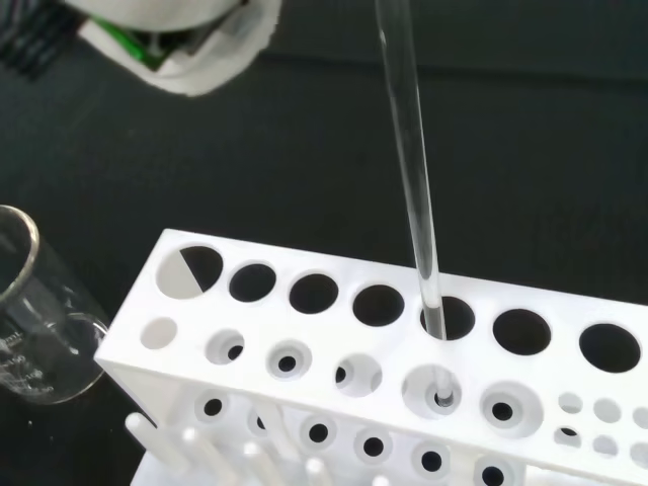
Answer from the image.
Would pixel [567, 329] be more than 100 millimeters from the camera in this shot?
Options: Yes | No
Yes
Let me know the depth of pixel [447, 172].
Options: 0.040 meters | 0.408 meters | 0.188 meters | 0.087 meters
0.408 meters
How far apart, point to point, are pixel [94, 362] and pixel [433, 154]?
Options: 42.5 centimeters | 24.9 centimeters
24.9 centimeters
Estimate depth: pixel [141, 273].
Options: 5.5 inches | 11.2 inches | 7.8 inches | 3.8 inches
11.2 inches
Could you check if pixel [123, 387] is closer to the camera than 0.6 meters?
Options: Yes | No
Yes
